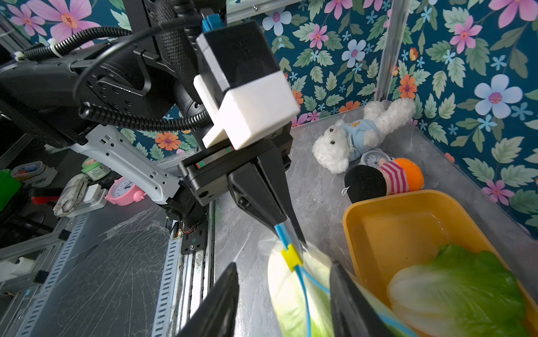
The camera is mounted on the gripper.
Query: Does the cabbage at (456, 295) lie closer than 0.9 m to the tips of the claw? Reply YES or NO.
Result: YES
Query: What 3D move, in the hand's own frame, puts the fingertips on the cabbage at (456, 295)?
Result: right by 0.282 m / down by 0.220 m / forward by 0.120 m
